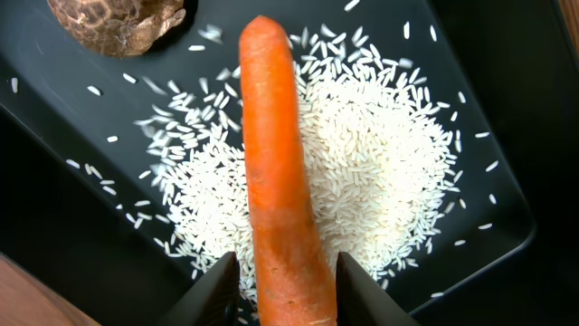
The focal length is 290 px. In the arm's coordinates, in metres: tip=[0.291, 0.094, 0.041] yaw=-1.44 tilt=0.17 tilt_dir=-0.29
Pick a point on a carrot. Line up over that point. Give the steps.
Carrot: pixel (296, 284)
Where the gripper would land: (284, 236)
Gap right in the image: about 0.005 m
Gap up in the image: about -0.021 m
Image right, in the arm's axes = (cos(yaw), sin(yaw)) = (cos(-1.44), sin(-1.44)) = (0.130, -0.991)
Image up, in the arm's axes = (-sin(yaw), cos(yaw)) = (0.991, 0.130)
Move = gap right * image right + gap up * image up = 0.005 * (0.130, -0.991) + (-0.021) * (0.991, 0.130) = (-0.020, -0.008) m
Goal = tip + move = (0.291, 0.094) + (-0.020, -0.008) = (0.271, 0.086) m
Distance to move = sqrt((-0.020)^2 + (-0.008)^2) = 0.022 m
Lined up to begin with (within 0.02 m)? 0.022 >= 0.02, so no
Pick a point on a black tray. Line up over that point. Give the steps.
Black tray: pixel (71, 119)
Where the gripper would land: (284, 236)
Gap right in the image: about -0.087 m
Gap up in the image: about 0.042 m
Image right, in the arm's axes = (cos(yaw), sin(yaw)) = (cos(-1.44), sin(-1.44)) = (0.130, -0.991)
Image up, in the arm's axes = (-sin(yaw), cos(yaw)) = (0.991, 0.130)
Move = gap right * image right + gap up * image up = -0.087 * (0.130, -0.991) + 0.042 * (0.991, 0.130) = (0.030, 0.092) m
Goal = tip + move = (0.291, 0.094) + (0.030, 0.092) = (0.321, 0.186) m
Distance to move = sqrt(0.030^2 + 0.092^2) = 0.097 m
Lined up to begin with (within 0.02 m)? 0.097 >= 0.02, so no
